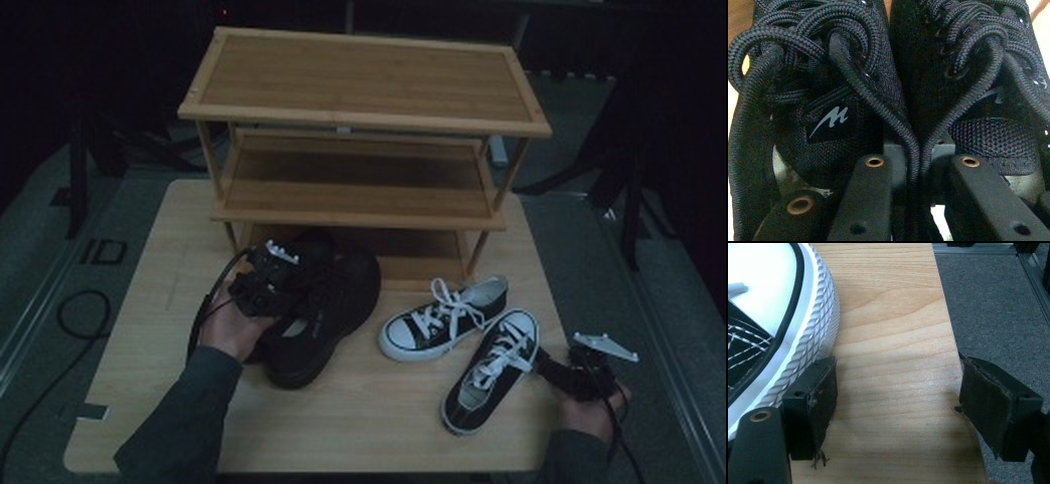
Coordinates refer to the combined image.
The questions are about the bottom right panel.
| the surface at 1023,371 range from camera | 785 mm |
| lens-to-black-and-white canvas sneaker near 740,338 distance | 83 mm |
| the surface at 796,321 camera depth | 82 mm |
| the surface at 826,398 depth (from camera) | 77 mm |
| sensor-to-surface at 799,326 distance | 83 mm |
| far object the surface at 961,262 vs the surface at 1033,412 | the surface at 961,262 |
